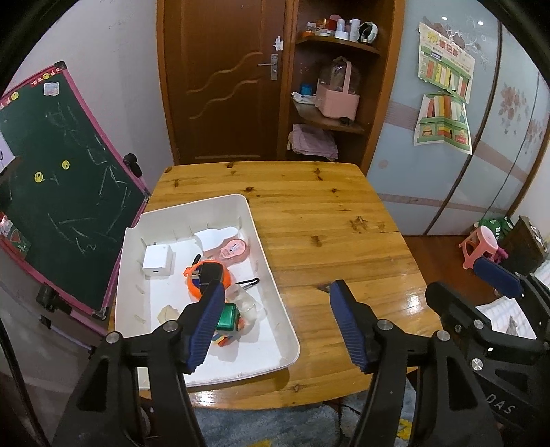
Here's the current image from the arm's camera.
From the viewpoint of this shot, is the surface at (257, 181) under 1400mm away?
Yes.
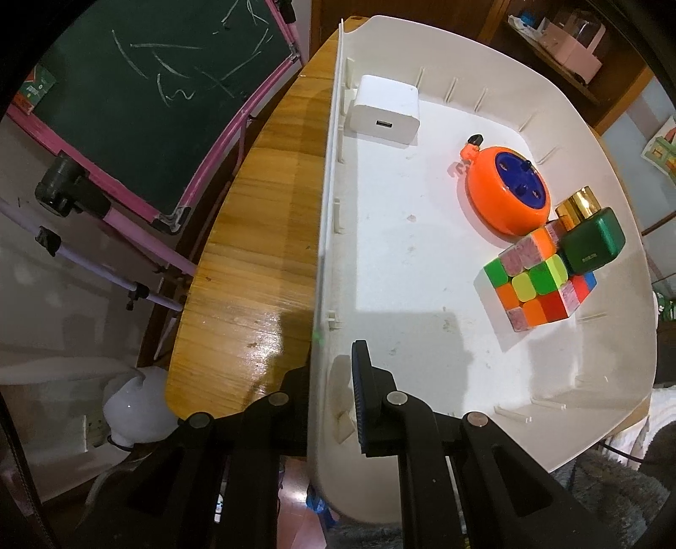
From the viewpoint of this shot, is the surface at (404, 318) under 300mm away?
Yes.
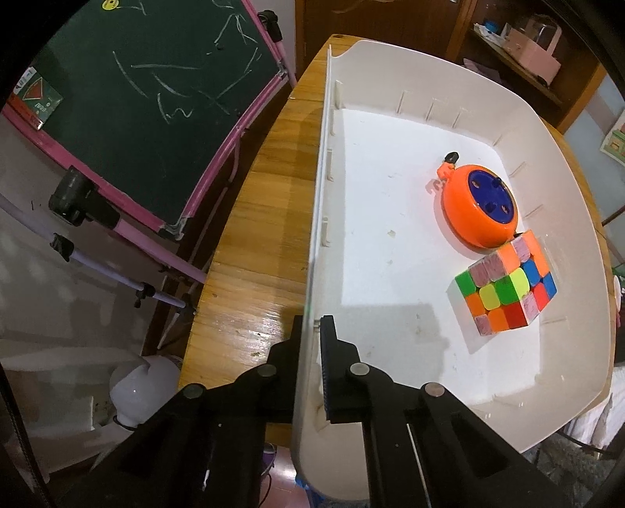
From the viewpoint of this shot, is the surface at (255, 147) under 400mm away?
No.
